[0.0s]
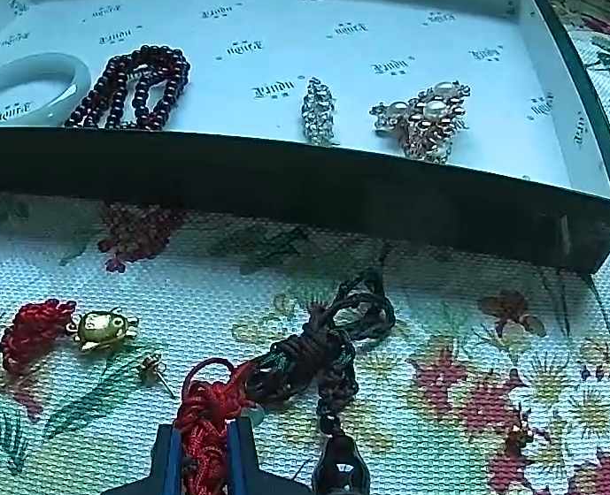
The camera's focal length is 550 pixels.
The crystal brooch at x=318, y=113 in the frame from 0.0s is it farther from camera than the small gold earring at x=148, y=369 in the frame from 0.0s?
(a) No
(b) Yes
b
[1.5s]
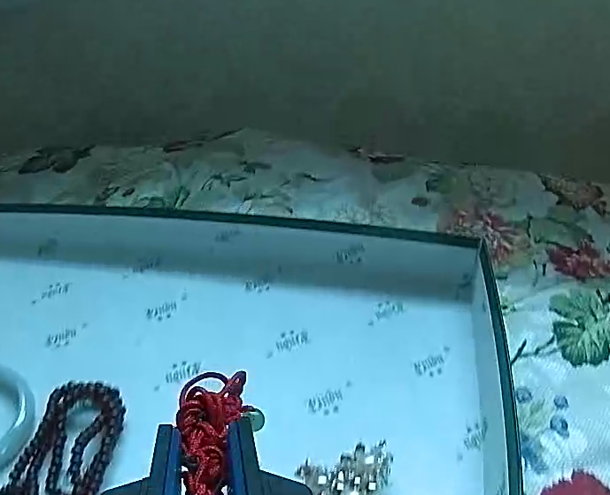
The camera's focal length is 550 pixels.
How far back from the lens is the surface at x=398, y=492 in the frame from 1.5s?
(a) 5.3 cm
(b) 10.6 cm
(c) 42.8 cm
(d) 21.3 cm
d
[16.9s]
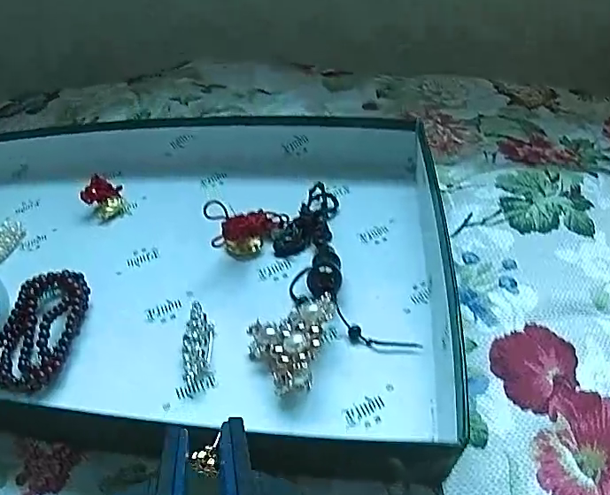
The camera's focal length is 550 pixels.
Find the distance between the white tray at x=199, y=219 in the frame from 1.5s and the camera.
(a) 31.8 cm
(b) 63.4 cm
a
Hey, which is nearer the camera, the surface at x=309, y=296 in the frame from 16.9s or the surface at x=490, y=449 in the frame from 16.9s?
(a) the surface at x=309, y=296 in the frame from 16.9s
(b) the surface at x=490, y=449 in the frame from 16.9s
b
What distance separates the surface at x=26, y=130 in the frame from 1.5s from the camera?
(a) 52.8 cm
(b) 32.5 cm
a
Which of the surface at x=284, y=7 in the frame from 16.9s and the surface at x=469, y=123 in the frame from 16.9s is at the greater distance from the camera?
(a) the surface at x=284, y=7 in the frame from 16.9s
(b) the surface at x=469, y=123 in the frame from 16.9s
a
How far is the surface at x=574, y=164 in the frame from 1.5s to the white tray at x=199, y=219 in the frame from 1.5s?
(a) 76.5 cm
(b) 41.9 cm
b
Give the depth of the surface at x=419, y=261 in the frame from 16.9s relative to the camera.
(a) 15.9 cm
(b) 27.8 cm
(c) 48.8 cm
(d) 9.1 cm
b
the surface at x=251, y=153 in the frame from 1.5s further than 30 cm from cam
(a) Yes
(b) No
a
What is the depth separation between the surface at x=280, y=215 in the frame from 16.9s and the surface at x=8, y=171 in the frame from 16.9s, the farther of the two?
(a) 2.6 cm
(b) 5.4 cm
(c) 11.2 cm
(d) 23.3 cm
b
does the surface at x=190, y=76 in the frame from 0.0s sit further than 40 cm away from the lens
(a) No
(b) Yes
a
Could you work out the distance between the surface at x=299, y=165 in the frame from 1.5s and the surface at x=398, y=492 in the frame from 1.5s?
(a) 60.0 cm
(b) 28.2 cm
b
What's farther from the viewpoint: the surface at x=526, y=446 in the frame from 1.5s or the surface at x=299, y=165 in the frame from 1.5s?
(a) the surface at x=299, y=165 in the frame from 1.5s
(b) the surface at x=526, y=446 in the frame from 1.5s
a
